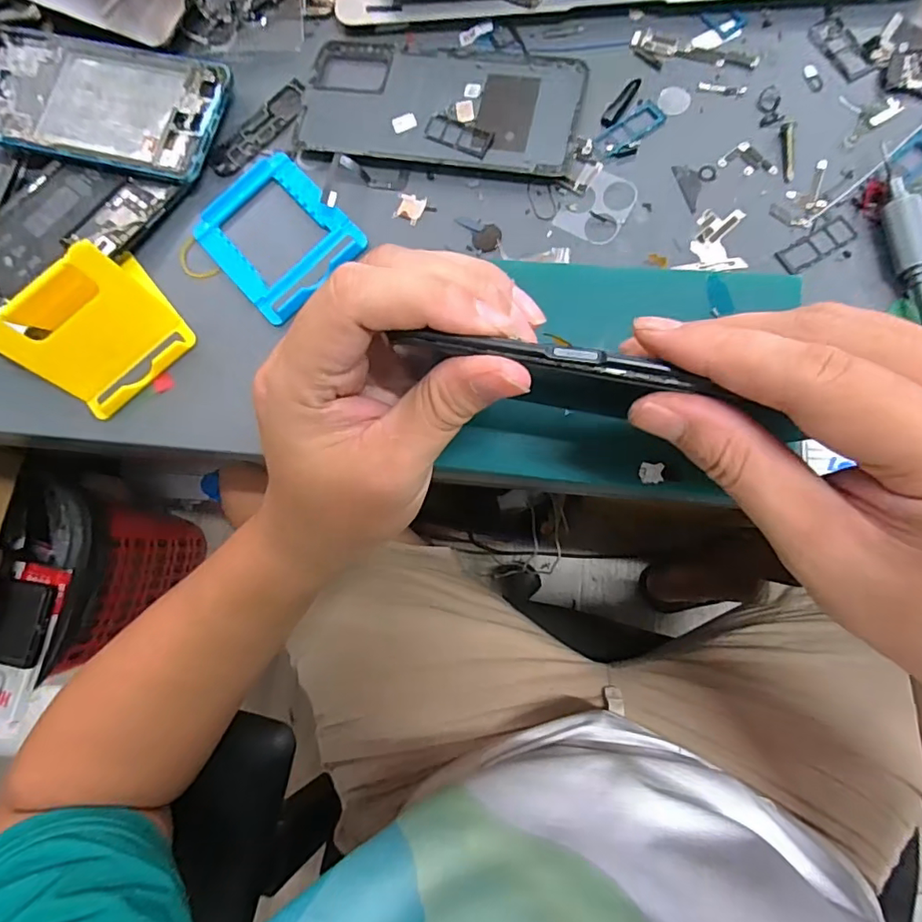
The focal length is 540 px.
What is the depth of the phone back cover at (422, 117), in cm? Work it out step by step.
Edges: (305, 94), (579, 119)
True size ≈ 15.3 cm
Size in the image = √((579 - 305)² + (119 - 94)²) = 275 px
Distance from the camera = focal length · true size / size in the image = 540 · 15.3 / 275 = 30.0 cm
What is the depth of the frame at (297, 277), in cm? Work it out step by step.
Edges: (229, 185), (321, 284)
True size ≈ 7.6 cm
Size in the image = √((321 - 229)² + (284 - 185)²) = 135 px
Distance from the camera = focal length · true size / size in the image = 540 · 7.6 / 135 = 30.4 cm
